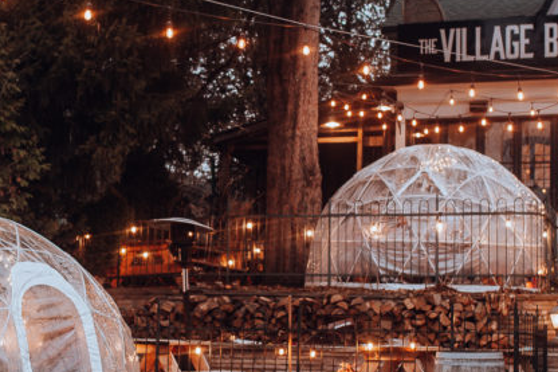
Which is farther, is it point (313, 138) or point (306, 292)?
point (313, 138)

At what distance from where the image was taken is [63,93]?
805 inches

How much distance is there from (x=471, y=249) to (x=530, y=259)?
3.33ft

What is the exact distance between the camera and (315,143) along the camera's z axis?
20.4 metres

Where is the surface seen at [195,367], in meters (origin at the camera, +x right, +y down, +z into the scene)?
(-1.14, 2.47, 15.73)

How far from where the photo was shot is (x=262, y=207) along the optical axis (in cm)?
2695

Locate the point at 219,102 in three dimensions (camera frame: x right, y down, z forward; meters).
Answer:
(-1.23, -1.71, 23.85)

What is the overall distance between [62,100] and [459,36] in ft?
27.7

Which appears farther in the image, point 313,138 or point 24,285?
point 313,138

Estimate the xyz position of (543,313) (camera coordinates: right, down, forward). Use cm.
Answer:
(358, 173, 1592)

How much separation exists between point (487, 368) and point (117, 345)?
379cm

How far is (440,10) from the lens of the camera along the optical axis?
82.2 feet

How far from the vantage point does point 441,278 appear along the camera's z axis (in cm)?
1803

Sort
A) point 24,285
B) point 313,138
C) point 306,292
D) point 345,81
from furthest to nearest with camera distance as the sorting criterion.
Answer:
1. point 345,81
2. point 313,138
3. point 306,292
4. point 24,285

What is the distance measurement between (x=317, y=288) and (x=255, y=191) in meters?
10.5

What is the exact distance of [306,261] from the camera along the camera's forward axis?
1947 cm

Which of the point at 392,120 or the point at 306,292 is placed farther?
the point at 392,120

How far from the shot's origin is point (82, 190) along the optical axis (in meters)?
20.9

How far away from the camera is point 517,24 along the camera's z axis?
23934mm

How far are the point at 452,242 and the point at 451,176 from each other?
1.57m

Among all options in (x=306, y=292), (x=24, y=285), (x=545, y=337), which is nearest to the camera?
(x=24, y=285)

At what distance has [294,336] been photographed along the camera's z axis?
54.1ft

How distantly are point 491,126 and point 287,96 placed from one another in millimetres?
6127
